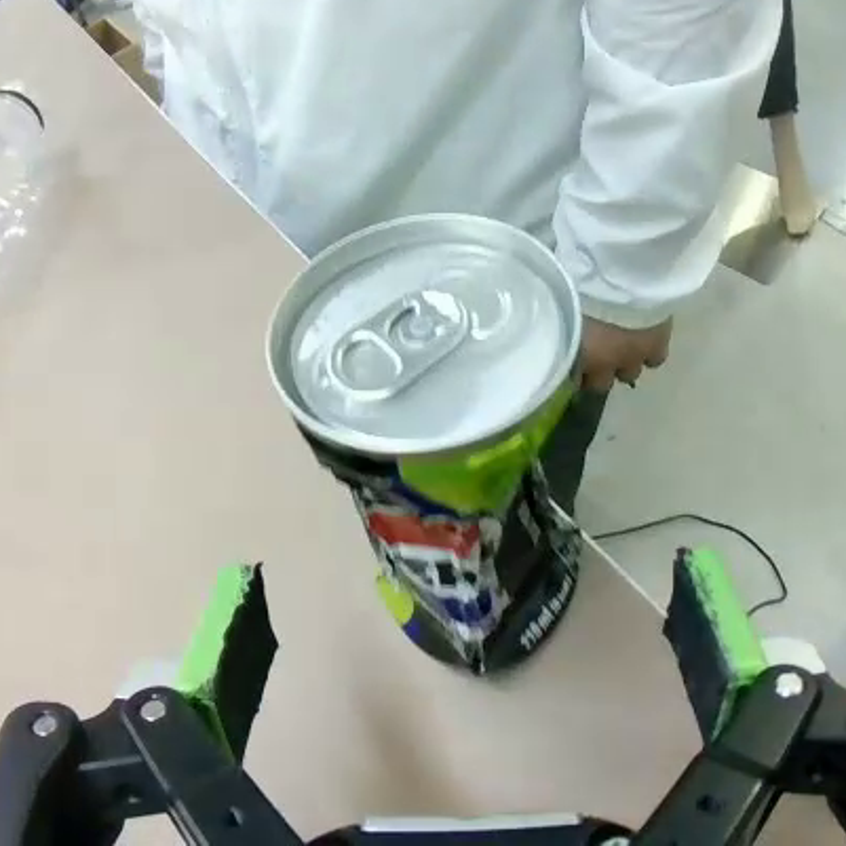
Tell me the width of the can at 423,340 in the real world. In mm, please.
It's about 41 millimetres across.
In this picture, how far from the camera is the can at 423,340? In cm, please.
Roughly 11.9 centimetres from the viewpoint.
